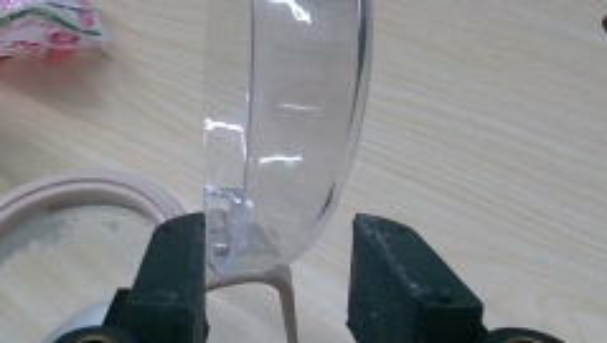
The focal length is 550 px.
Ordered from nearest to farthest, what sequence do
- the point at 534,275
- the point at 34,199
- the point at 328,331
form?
the point at 34,199
the point at 328,331
the point at 534,275

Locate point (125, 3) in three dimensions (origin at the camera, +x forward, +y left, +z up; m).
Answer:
(0.454, 0.147, 0.138)

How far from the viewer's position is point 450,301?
0.077 meters

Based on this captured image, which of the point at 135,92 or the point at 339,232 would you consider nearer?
the point at 339,232

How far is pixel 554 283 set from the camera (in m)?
0.264

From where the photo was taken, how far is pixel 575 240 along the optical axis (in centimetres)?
28.3

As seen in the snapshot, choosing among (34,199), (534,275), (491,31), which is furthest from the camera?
(491,31)

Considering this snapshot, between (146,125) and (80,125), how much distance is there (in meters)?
0.043

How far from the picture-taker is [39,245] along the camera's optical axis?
18.4 cm

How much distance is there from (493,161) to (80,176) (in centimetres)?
23.0

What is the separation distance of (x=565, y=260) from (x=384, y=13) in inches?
9.37

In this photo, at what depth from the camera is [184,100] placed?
0.360 m

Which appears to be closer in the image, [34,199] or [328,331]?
[34,199]

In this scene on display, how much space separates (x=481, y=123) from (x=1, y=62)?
13.25 inches

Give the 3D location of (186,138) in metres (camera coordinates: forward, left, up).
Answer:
(0.332, 0.071, 0.020)

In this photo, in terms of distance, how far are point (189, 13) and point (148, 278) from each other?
396 mm

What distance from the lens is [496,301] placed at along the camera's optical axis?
0.256 meters

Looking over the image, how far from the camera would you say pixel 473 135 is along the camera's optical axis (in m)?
0.338

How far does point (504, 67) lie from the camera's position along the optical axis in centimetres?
38.7

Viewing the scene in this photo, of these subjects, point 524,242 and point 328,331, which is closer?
point 328,331

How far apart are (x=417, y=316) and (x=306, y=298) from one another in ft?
0.599

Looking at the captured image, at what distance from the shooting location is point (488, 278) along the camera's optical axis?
0.265 meters

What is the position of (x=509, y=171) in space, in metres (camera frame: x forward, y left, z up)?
(0.316, -0.110, -0.001)
